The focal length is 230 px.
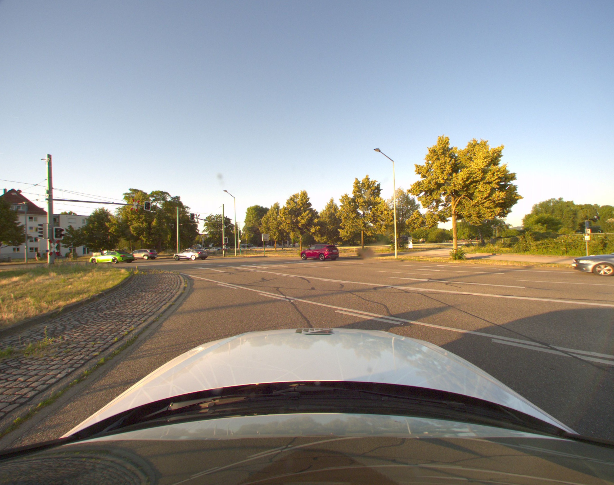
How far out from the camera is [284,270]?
46.4 ft

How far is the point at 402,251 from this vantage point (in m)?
31.6

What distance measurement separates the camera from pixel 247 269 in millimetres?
14712

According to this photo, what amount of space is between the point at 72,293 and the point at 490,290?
1285 centimetres

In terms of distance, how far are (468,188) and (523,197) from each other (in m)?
4.54

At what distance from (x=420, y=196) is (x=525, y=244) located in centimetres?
1385

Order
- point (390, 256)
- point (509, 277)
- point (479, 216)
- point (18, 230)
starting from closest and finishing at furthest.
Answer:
point (509, 277)
point (479, 216)
point (390, 256)
point (18, 230)

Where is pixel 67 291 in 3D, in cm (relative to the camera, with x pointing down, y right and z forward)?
(153, -746, 705)

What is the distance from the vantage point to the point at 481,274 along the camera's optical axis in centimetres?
1127

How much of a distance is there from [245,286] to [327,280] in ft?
11.2

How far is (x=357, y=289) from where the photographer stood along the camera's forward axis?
7713mm

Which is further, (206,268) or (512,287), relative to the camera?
(206,268)

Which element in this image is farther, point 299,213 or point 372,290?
point 299,213

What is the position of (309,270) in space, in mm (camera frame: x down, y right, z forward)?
(1736, -99, 13701)

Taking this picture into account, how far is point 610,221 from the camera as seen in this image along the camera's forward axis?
6751cm

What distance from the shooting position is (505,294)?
680cm

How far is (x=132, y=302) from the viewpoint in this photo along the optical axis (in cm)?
604

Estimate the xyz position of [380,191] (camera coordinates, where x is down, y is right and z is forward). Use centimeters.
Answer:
(-584, 825, 2735)

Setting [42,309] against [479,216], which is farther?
[479,216]

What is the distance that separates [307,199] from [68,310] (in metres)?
29.9

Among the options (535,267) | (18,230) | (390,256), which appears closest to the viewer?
(535,267)

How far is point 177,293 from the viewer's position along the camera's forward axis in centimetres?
719

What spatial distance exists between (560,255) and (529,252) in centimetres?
370
